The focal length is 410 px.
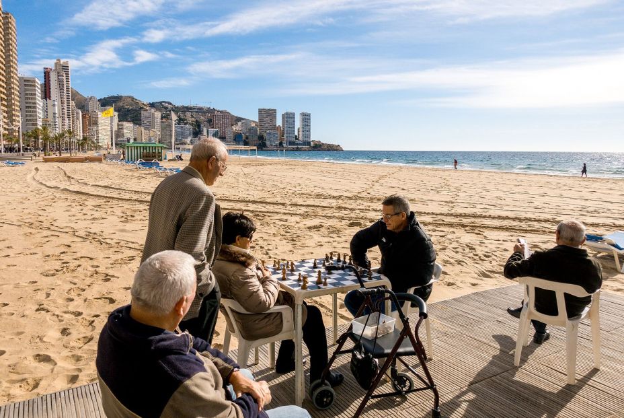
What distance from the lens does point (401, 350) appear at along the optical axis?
9.16 feet

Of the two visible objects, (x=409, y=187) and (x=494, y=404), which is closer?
(x=494, y=404)

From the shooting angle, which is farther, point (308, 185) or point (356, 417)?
point (308, 185)

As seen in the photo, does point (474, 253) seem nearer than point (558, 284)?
No

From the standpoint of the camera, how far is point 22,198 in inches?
495

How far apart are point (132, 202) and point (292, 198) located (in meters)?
5.07

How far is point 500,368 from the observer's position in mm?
3498

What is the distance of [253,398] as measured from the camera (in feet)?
5.99

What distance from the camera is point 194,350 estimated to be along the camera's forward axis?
167 cm

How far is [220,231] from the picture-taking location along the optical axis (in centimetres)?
276

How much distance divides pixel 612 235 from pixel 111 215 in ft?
35.2

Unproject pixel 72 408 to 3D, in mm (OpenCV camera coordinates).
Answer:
(-1620, 1354, 2809)

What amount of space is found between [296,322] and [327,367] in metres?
0.39

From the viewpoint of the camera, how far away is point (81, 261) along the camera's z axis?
6297mm

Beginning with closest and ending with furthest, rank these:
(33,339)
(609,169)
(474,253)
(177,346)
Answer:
(177,346), (33,339), (474,253), (609,169)

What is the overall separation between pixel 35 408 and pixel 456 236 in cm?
789

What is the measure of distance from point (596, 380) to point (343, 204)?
10.1 metres

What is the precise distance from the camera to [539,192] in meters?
18.2

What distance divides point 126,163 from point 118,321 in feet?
119

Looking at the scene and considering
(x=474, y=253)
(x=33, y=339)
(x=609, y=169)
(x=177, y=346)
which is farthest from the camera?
(x=609, y=169)

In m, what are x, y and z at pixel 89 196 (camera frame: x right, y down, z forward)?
(-7.31, -0.42, 13.59)

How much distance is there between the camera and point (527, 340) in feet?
12.8

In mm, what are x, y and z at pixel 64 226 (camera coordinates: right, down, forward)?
(-5186, 367, 8695)
